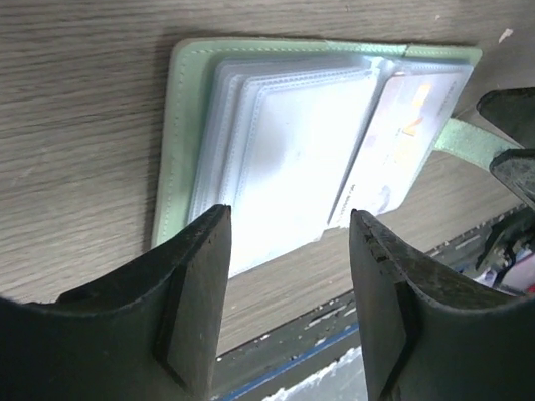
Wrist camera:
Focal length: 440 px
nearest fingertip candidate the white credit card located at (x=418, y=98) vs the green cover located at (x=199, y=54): the green cover
